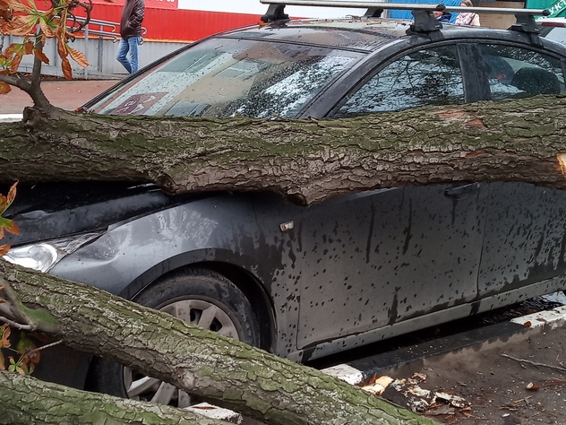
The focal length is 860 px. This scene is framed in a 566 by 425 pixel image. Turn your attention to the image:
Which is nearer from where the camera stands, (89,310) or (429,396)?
(89,310)

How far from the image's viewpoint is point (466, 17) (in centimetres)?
1291

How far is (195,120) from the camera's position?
139 inches

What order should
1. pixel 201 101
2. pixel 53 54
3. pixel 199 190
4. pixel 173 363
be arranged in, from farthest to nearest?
1. pixel 53 54
2. pixel 201 101
3. pixel 199 190
4. pixel 173 363

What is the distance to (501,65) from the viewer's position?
469 centimetres

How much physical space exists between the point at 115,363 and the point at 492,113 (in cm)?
204

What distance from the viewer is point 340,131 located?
360 cm

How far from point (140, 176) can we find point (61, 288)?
68cm

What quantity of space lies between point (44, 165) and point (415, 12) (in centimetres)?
200

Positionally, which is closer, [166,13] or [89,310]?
[89,310]

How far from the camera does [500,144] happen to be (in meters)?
3.83

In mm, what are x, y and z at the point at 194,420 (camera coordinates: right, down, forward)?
(-271, 633, 2631)

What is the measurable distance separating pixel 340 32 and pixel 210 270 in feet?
5.43

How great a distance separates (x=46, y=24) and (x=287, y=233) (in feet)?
4.96

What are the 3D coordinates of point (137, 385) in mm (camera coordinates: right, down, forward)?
(-541, 643, 3175)

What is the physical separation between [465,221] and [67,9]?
97.6 inches

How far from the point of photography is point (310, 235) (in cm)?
365

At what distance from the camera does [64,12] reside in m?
2.45

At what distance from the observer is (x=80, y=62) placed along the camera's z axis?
2477 millimetres

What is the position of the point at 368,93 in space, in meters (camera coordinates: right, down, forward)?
(0.39, -0.55, 4.01)

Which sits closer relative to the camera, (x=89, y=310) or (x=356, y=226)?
(x=89, y=310)

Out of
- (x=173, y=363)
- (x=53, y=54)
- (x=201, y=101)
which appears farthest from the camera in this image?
(x=53, y=54)

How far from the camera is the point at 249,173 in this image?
11.1 feet
